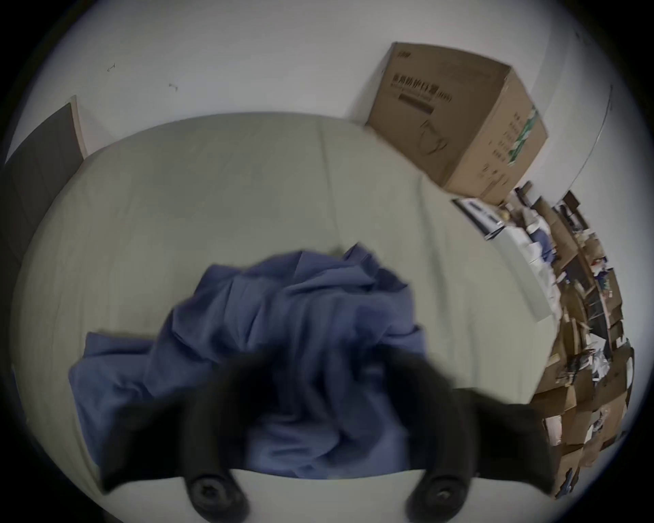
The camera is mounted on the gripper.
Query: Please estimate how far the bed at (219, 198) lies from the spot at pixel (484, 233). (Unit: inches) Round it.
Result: roughly 25 inches
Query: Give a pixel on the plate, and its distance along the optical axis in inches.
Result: I can't spot any plate.
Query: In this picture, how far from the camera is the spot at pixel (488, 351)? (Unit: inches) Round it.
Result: The depth is 8 inches.
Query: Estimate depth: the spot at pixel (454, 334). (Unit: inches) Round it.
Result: Roughly 9 inches.
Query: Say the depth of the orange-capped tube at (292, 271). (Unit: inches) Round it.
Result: I can't see the orange-capped tube here.
